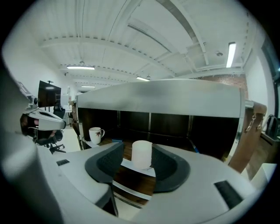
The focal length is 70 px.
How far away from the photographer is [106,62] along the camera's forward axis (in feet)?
7.553

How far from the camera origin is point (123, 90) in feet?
0.593

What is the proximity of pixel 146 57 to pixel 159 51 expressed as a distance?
49.0 centimetres

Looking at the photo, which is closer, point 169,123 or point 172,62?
point 169,123

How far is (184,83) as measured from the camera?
0.398 ft

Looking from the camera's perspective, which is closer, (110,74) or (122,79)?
(110,74)

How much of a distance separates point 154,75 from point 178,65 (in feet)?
4.967

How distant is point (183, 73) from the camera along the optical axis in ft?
9.120

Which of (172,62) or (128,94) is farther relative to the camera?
(172,62)

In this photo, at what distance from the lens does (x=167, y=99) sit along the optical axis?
0.140 meters

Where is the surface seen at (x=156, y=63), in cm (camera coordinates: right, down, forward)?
(75.1, -194.2, 232.5)

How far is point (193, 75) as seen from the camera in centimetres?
230.7

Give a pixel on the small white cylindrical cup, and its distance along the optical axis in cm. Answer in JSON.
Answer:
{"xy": [142, 154], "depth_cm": 21.6}

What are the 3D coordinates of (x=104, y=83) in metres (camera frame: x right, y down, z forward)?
(-2.506, -2.044, 4.385)

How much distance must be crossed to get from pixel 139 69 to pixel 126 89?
11.592 ft

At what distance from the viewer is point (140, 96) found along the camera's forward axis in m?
0.163

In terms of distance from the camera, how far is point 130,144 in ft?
1.304

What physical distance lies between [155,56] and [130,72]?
1748 millimetres
